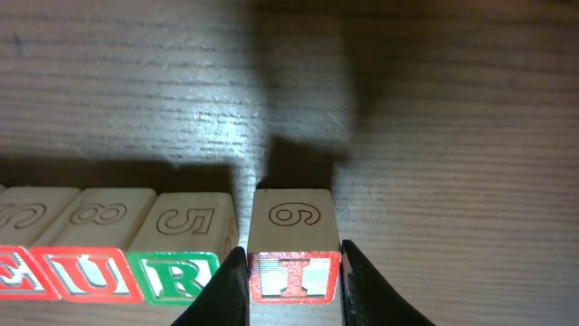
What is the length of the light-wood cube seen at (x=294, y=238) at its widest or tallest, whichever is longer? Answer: 4.0 centimeters.
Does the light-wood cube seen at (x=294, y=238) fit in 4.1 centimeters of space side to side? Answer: Yes.
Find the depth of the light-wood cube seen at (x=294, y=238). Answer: 9.4 centimeters.
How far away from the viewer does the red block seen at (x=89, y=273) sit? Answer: 9.8 centimeters.
